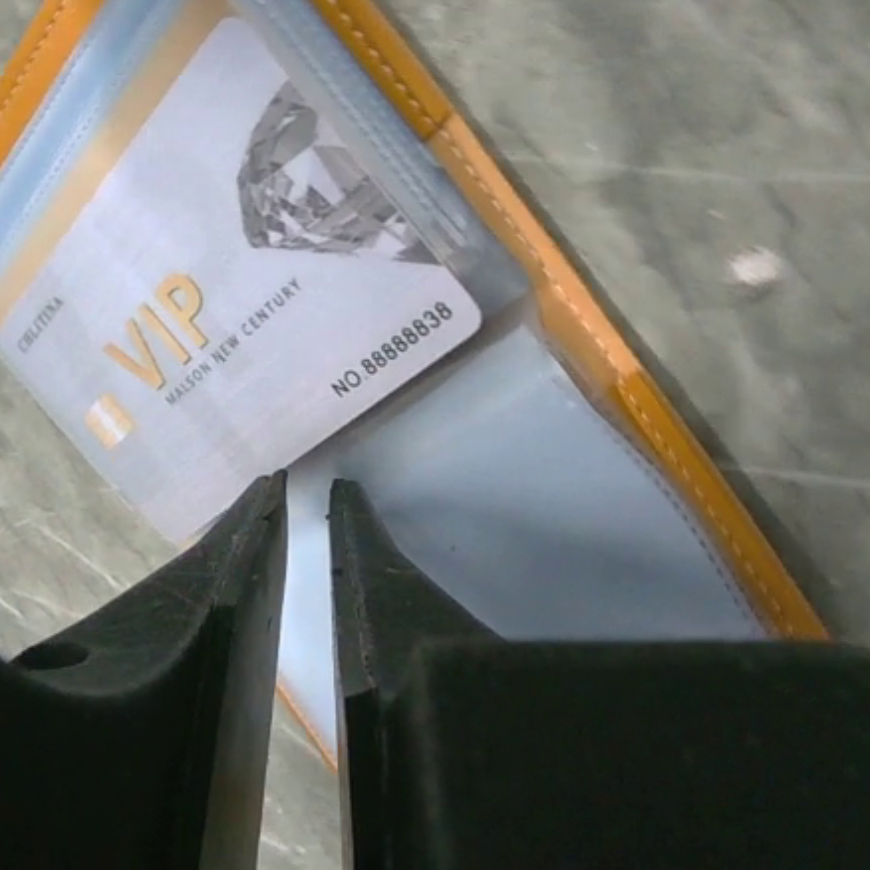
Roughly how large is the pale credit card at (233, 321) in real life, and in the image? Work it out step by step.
Real size ≈ 6.1 cm
Edges: (87, 143), (327, 435)
Size in pixels = √((327 - 87)² + (435 - 143)²) = 378 px
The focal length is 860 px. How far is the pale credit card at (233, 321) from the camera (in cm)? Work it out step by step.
Distance = focal length × real size / size in pixels = 860 × 6.1 / 378 = 13.9 cm
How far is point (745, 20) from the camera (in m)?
0.099
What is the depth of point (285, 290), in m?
0.132
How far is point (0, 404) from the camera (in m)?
0.201
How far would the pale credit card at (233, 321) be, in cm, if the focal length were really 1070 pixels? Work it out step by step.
Distance = focal length × real size / size in pixels = 1070 × 6.1 / 378 = 17.3 cm
